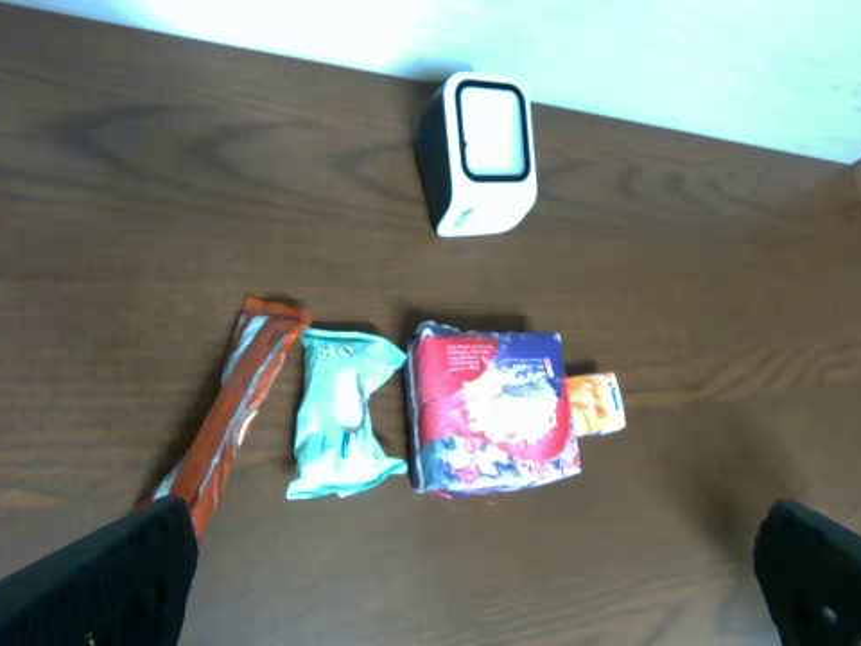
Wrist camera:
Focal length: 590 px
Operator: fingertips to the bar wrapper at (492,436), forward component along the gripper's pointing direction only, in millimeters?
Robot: 279 millimeters
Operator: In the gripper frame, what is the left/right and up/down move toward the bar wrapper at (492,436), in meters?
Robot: 0.013 meters to the right, then 0.191 meters down
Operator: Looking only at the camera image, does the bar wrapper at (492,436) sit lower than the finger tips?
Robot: no
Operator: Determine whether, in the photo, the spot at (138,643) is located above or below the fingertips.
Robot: below
